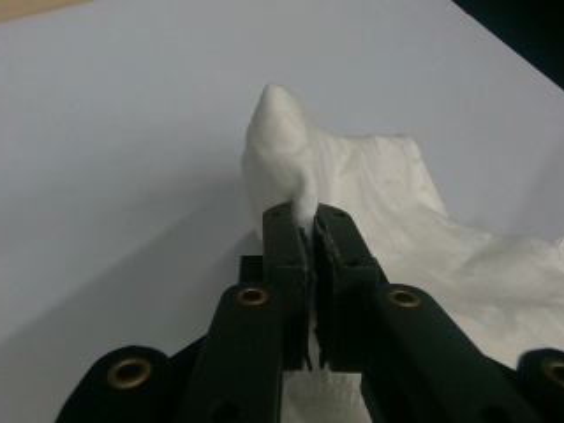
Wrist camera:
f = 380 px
<question>Need the camera-distance difference: the point at (325, 90) minus the cloth at (390, 212). No need to be exact.</question>
<answer>0.05 m</answer>
<question>Which is further into the scene, the point at (478, 397) or the point at (371, 353)?</question>
<answer>The point at (371, 353)</answer>
<question>Camera distance of the point at (108, 30)? No need to be exact.</question>
<answer>0.21 m</answer>
<question>Checking: how far is the point at (473, 328) from my camera right now? No need to be exact.</question>
<answer>0.17 m</answer>
